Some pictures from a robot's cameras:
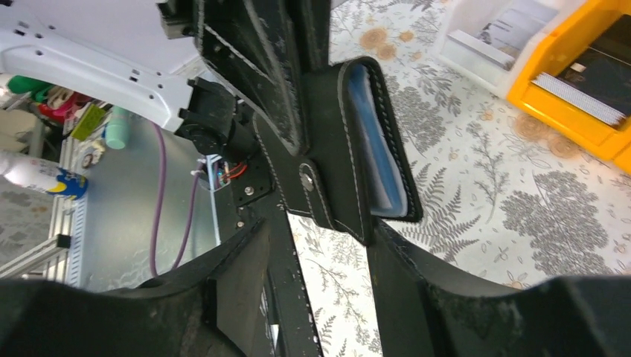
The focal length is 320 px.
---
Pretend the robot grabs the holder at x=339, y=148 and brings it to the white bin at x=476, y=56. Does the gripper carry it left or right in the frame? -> Right
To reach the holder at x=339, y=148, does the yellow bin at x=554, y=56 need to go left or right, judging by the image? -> Left
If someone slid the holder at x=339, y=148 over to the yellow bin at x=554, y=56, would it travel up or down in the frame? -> Up
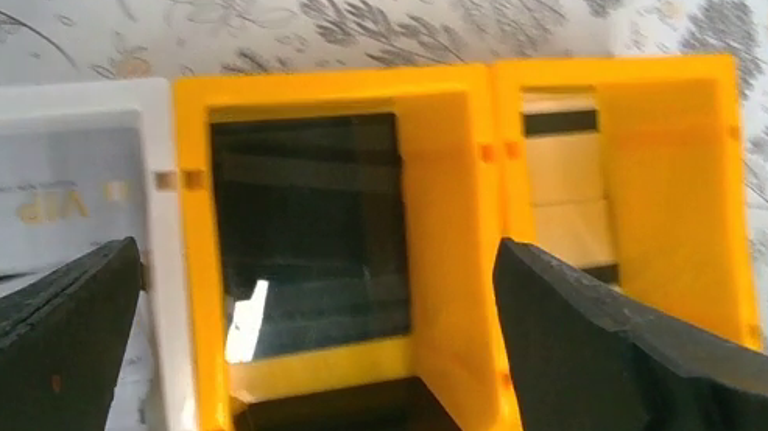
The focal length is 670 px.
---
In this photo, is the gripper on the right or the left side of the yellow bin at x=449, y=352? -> Left
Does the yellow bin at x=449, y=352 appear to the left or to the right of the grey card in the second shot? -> Right
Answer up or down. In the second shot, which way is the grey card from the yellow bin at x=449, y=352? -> Up
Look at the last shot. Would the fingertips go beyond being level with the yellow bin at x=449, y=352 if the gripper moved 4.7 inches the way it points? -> Yes
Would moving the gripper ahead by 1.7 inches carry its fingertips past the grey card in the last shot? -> No
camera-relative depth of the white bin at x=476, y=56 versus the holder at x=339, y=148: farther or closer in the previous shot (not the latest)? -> Farther
